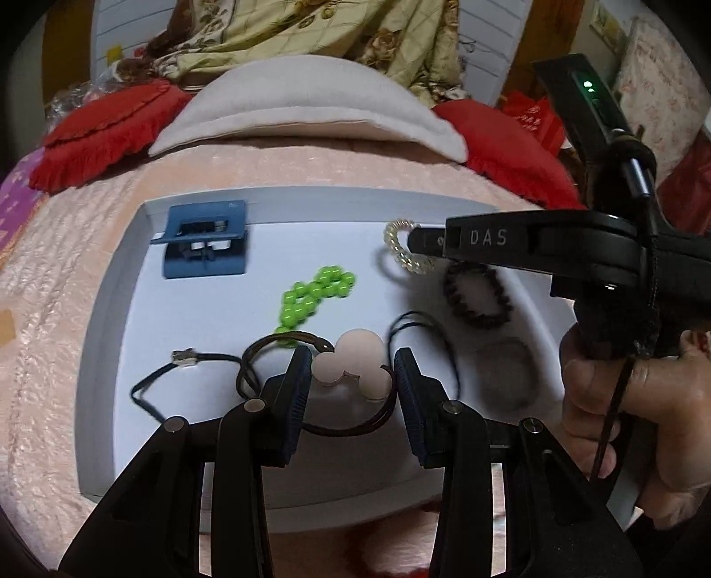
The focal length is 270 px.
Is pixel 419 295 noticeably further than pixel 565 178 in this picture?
No

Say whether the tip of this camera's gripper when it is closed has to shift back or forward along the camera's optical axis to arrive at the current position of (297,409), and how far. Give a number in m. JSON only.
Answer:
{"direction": "back", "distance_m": 0.047}

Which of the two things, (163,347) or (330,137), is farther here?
(330,137)

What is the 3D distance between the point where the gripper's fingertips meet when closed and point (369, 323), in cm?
4.1

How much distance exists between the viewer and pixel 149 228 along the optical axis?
168 mm

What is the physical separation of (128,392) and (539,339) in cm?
29.1

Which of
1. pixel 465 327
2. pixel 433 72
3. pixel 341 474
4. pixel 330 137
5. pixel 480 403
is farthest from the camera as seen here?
pixel 433 72

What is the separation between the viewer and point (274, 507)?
93mm

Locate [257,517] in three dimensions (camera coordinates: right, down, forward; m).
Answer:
(-0.019, 0.046, 0.040)

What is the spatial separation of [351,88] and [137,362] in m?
0.35

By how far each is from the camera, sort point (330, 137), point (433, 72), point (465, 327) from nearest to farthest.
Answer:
point (465, 327)
point (330, 137)
point (433, 72)

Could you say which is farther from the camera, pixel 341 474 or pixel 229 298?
pixel 229 298

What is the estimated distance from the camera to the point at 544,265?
5.0 centimetres

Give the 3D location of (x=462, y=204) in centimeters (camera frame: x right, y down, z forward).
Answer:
(10.7, -8.6, 24.1)

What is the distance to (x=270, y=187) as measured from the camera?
0.613ft

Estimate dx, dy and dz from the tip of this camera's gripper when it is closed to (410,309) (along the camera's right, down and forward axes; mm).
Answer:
(39, -24, 50)

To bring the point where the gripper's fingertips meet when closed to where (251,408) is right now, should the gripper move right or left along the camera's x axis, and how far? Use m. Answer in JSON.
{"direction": "left", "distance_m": 0.030}

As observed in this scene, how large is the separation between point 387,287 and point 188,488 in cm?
16.5

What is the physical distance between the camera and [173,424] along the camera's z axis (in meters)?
0.06

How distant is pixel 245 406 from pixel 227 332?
8.1cm

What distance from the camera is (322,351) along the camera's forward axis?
13.5cm

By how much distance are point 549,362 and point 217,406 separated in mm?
232

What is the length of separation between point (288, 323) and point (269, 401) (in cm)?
7.0

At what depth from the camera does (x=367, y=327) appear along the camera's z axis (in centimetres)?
16.5

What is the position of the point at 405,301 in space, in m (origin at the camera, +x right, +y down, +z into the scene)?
(0.036, 0.006, 0.184)

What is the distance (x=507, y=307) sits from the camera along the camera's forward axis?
7.57 inches

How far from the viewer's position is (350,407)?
13.2 cm
